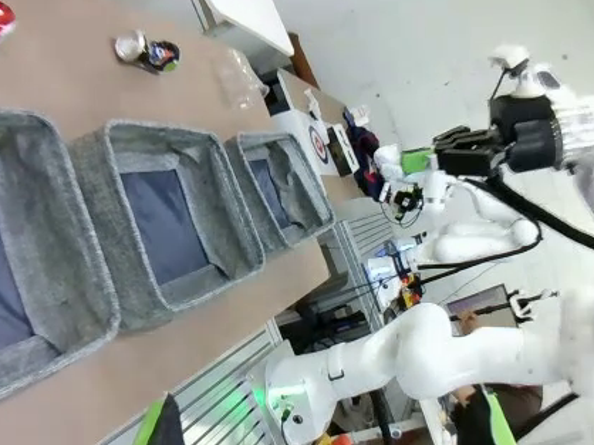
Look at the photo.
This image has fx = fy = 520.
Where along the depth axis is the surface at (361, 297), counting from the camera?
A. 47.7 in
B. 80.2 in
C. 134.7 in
B
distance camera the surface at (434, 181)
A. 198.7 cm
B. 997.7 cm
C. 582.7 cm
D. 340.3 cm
A
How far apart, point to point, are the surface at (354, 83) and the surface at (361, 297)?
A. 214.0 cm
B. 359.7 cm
A
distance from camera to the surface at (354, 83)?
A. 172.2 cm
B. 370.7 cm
B
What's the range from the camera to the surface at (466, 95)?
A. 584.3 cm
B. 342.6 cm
B
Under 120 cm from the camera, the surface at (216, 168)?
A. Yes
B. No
A
